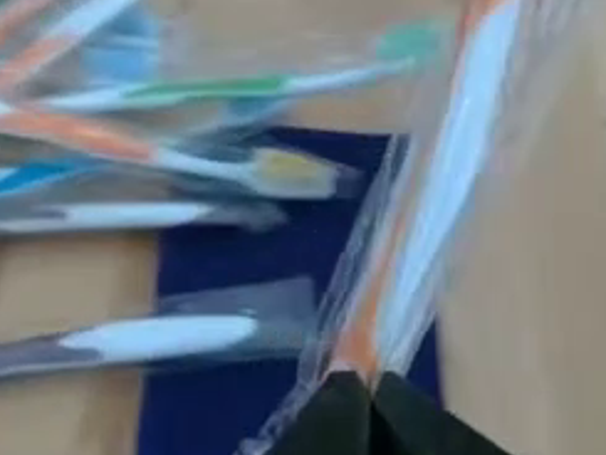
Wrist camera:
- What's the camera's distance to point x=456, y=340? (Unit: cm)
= 27.6
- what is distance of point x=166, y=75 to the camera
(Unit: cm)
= 31.7
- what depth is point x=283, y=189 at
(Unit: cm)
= 28.8
